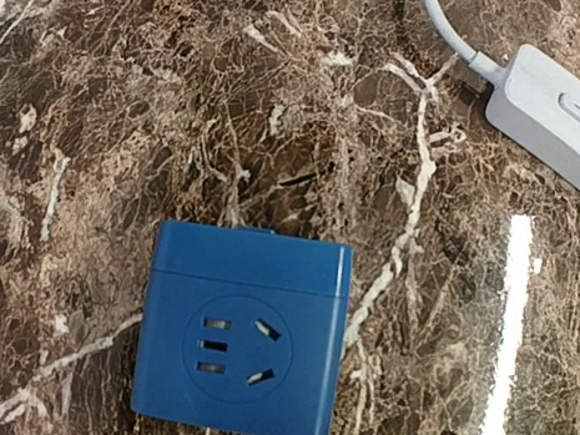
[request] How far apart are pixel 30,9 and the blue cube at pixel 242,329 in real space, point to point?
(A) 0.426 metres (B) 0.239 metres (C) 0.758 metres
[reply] (B) 0.239 metres
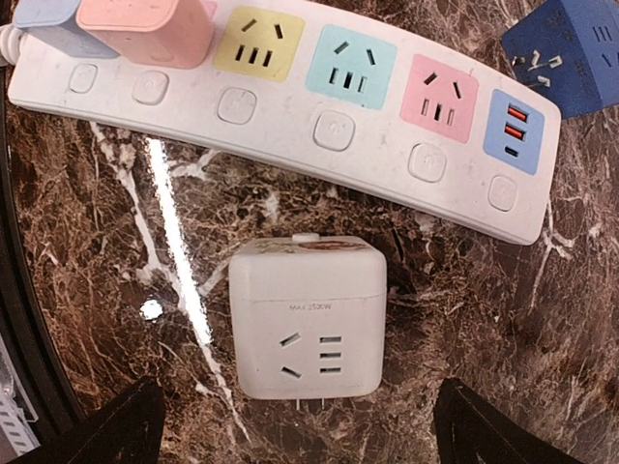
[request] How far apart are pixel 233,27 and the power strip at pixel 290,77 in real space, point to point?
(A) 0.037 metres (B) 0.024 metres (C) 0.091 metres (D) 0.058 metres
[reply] (A) 0.037 metres
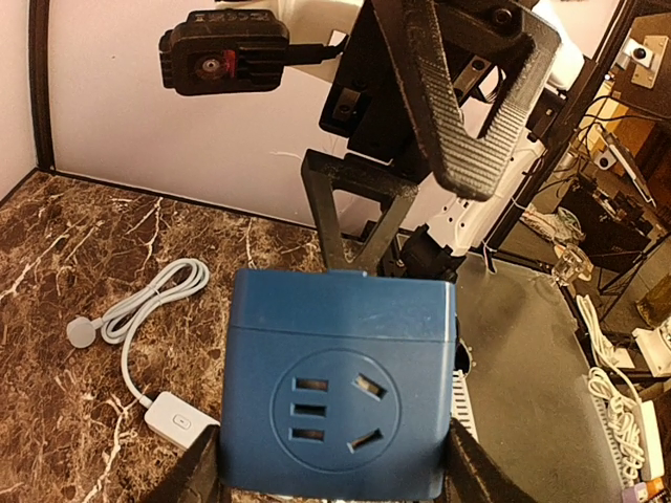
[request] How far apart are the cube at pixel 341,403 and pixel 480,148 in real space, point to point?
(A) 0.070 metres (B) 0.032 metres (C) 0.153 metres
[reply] (A) 0.070 metres
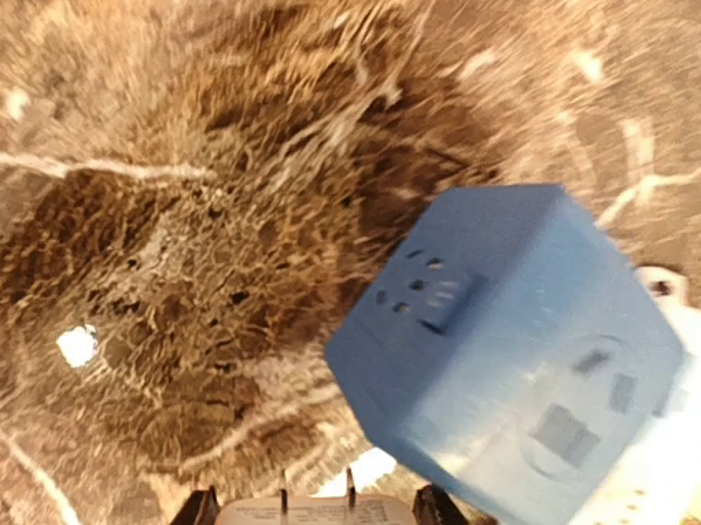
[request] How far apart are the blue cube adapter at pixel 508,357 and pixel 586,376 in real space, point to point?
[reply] 0.020 metres
